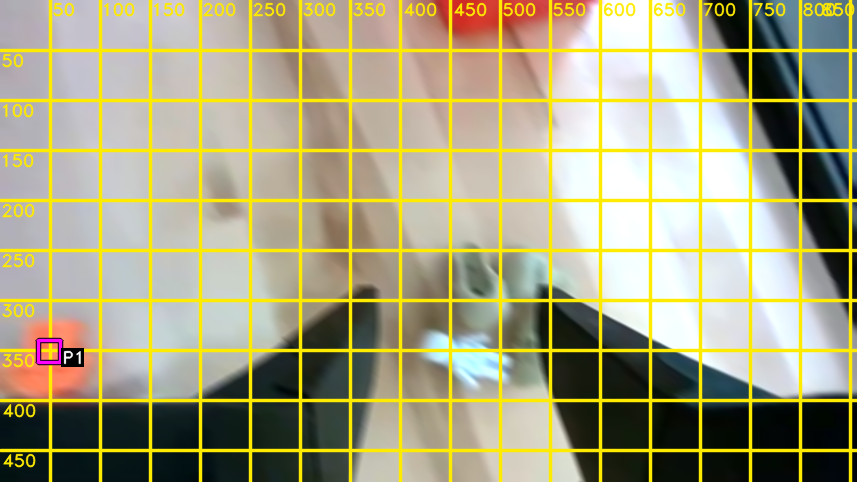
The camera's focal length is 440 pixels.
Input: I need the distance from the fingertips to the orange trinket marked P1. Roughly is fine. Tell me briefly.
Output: Estimated at 5 inches.
